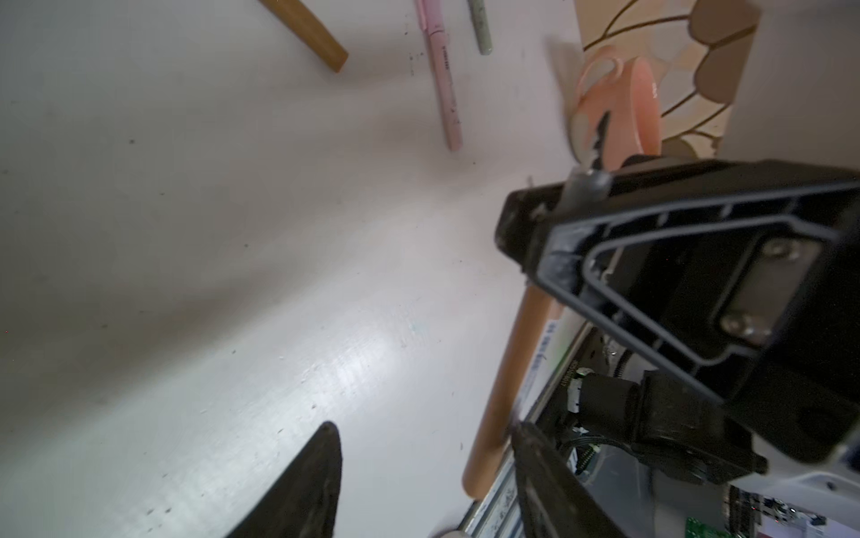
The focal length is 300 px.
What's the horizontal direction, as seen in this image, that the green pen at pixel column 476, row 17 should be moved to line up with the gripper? left
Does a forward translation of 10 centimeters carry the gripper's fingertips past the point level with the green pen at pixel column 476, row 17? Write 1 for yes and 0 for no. 0
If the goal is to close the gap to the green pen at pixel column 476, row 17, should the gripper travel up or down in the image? up
